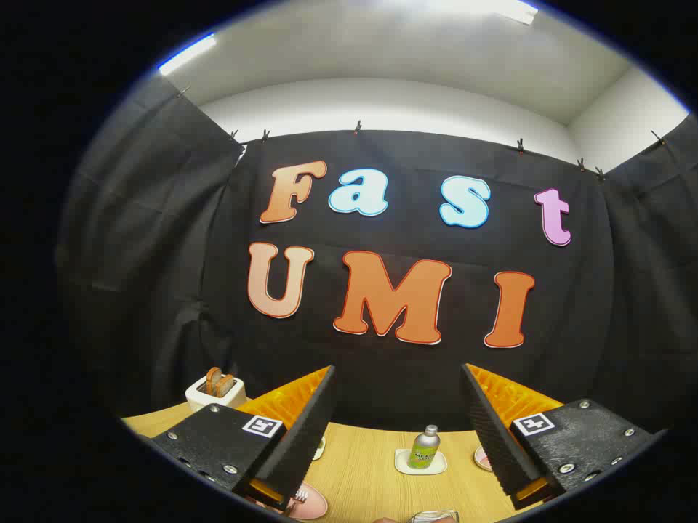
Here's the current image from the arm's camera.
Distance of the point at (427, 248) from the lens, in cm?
Around 75.5 centimeters.
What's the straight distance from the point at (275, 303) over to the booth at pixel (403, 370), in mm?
That's roughly 532 millimeters.
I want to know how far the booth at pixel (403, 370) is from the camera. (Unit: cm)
I'd say 68.8 centimeters.
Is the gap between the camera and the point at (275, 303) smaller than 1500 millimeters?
yep
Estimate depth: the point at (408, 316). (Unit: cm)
71.8 centimeters from the camera.
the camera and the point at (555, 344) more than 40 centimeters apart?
yep
